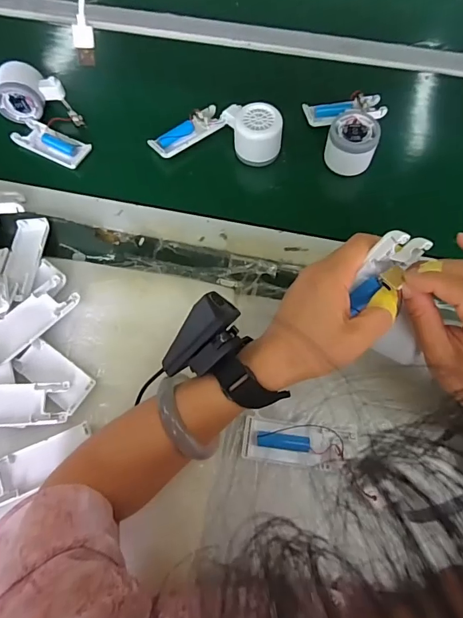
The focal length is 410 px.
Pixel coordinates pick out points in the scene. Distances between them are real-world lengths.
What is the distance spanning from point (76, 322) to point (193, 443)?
0.202 metres

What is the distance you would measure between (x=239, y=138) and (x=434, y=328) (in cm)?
33.3

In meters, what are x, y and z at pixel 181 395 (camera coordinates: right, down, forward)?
(-0.039, 0.067, 0.323)

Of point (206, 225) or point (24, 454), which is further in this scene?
point (206, 225)

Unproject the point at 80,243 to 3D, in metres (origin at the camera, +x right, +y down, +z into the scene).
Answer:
(-0.174, -0.076, 0.480)

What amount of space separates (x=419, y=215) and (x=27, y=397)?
63.0cm

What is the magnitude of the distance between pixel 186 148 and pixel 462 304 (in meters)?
0.391

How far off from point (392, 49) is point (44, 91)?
48.8 centimetres

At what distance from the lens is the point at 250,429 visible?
1.291 feet

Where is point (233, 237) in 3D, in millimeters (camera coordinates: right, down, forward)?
(3, -84, 483)

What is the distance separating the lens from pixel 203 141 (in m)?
0.534

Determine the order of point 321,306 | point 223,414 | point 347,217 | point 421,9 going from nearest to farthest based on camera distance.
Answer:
point 321,306, point 223,414, point 347,217, point 421,9

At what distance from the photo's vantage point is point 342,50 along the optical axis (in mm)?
591

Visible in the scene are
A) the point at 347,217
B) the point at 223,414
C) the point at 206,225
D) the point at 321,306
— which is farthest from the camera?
the point at 347,217

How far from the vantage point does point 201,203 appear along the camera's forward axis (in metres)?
0.567

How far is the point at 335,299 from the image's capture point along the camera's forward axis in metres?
0.289

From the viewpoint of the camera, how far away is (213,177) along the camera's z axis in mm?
554

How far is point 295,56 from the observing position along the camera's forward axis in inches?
22.53

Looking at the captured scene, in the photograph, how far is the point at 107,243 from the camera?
0.482m

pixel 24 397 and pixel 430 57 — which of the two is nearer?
pixel 24 397

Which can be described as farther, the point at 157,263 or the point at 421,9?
the point at 421,9

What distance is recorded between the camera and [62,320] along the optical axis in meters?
0.439

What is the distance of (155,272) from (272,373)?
21.1cm
